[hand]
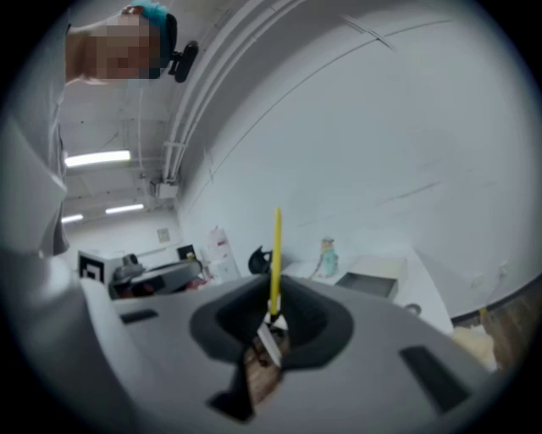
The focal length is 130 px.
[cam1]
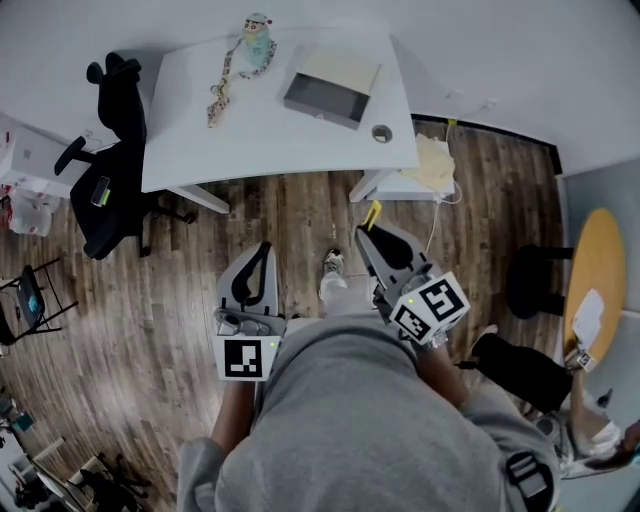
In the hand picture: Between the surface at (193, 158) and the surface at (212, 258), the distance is 2.16 metres.
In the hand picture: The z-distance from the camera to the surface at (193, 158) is 2.42 metres.
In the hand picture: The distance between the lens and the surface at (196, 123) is 1.38 metres.
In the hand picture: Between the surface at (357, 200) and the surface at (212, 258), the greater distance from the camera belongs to the surface at (212, 258).
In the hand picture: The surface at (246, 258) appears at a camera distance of 1.58 metres.
